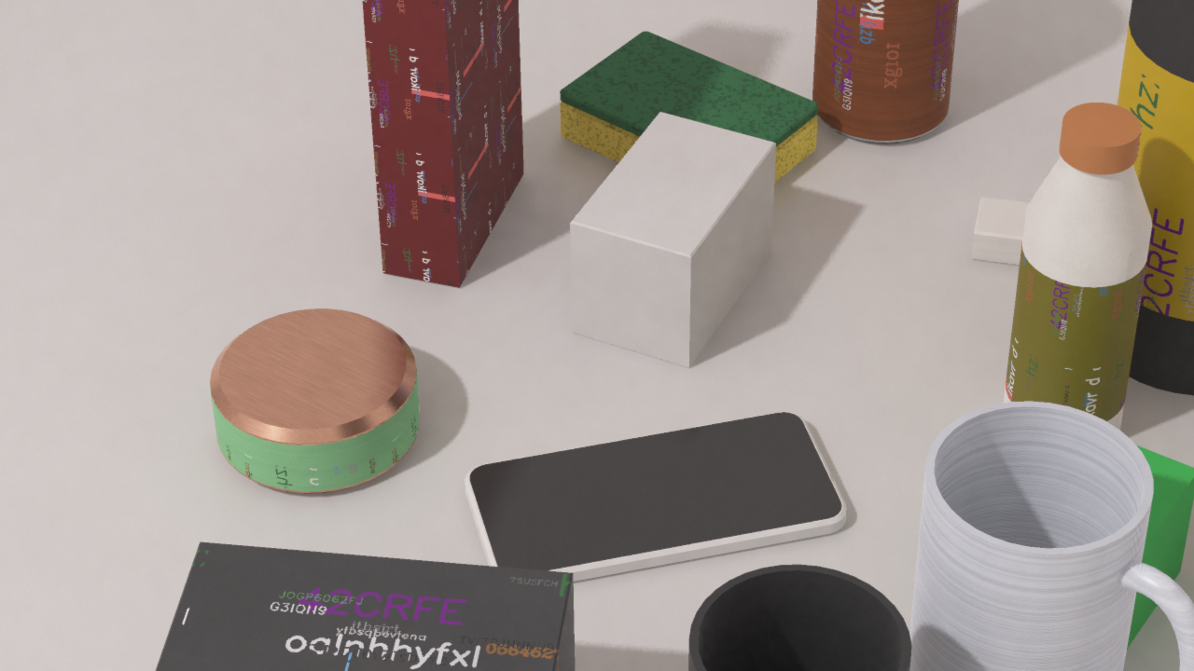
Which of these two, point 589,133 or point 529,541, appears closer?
point 529,541

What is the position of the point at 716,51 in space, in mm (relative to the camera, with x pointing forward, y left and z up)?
(1337, -60, 142)

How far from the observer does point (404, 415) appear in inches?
42.85

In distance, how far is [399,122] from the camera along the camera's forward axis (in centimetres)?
114.2

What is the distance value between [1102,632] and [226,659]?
30.5cm

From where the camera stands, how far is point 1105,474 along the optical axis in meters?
0.958

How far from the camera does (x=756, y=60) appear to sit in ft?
4.367

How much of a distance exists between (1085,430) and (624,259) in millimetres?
246

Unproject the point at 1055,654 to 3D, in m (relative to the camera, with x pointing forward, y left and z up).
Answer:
(0.929, -0.160, -0.111)

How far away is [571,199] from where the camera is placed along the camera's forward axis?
48.91 inches

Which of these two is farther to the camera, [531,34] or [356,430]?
[531,34]

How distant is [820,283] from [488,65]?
0.581ft

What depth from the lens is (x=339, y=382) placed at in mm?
1089

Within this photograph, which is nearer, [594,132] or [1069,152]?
[1069,152]

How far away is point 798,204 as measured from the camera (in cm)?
123.8

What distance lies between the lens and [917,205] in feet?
4.058

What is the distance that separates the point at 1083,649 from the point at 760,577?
0.118 m
